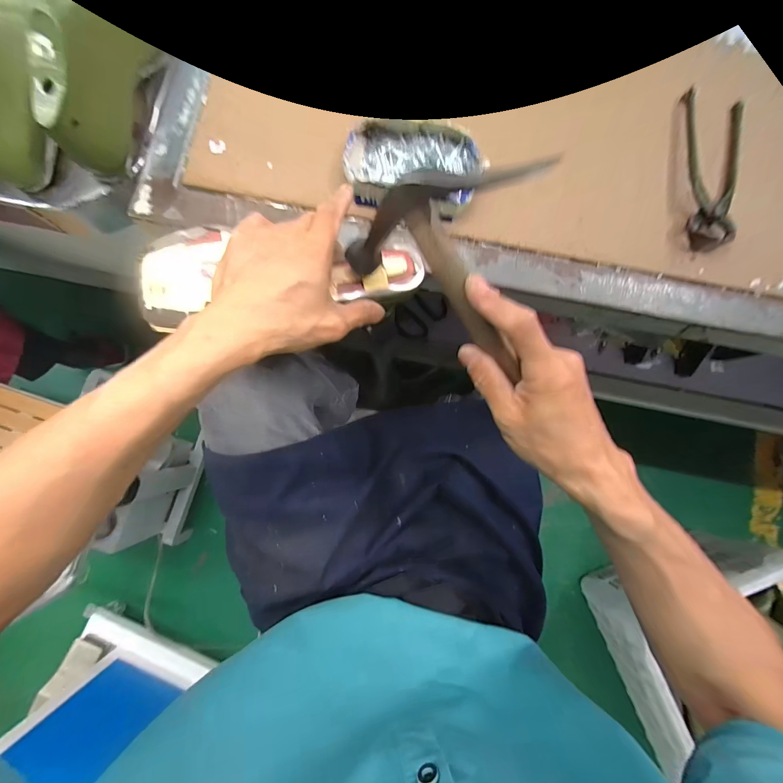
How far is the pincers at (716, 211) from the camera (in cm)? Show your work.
Endpoints: (694, 87), (694, 252)
Actual size ≈ 16.5 cm
Size in pixels = 252 - 87 = 165 px
Focal length ≈ 350 px
Distance from the camera = focal length * actual size / size in pixels = 350 * 16.5 / 165 = 35.0 cm
